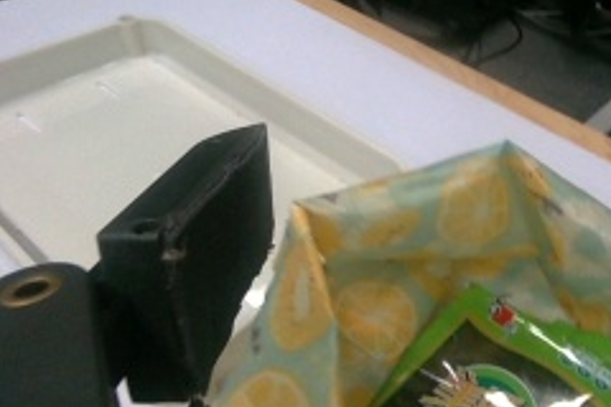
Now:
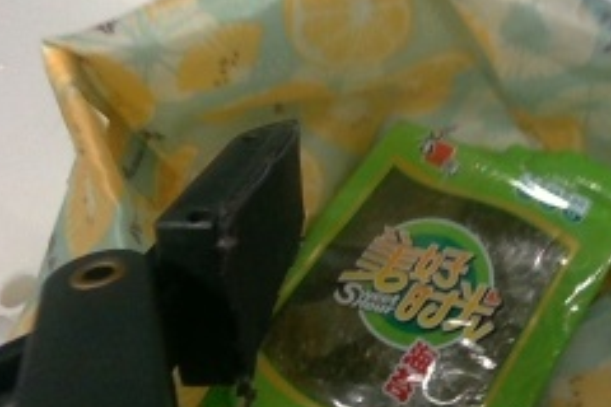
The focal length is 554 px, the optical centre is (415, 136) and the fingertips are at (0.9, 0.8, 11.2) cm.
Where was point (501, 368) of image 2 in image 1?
out of view
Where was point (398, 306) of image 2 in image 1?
out of view
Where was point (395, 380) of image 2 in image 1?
out of view
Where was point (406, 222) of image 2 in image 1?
[473, 365]
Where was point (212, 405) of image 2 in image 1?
out of view
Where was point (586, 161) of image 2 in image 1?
out of view
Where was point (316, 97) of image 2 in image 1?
[428, 259]
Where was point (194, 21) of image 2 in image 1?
[383, 203]
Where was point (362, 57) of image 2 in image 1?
[472, 240]
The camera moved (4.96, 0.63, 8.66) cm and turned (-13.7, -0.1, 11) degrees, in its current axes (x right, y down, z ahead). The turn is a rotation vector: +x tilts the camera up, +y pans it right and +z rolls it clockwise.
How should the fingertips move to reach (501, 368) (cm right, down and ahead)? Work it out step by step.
In image 1: out of view, so can't triangulate
Estimated depth ≈ 17.9 cm
Right of the camera = (x - centre x) × depth / focal length = (501 - 415) × 17.9 / 554 = 2.8 cm
Down from the camera = (y - centre y) × depth / focal length = (368 - 136) × 17.9 / 554 = 7.5 cm
Offset = (right, down, depth) - fingertips = (2.8, 7.5, 17.9) - (0.9, 0.8, 11.2) = (1.9, 6.7, 6.7) cm
Would the fingertips close on that exact spot? no
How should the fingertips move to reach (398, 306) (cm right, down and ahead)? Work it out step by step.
In image 1: out of view, so can't triangulate
Estimated depth ≈ 19.7 cm
Right of the camera = (x - centre x) × depth / focal length = (398 - 415) × 19.7 / 554 = -0.6 cm
Down from the camera = (y - centre y) × depth / focal length = (306 - 136) × 19.7 / 554 = 6.0 cm
Offset = (right, down, depth) - fingertips = (-0.6, 6.0, 19.7) - (0.9, 0.8, 11.2) = (-1.5, 5.2, 8.5) cm
Would the fingertips close on that exact spot? no
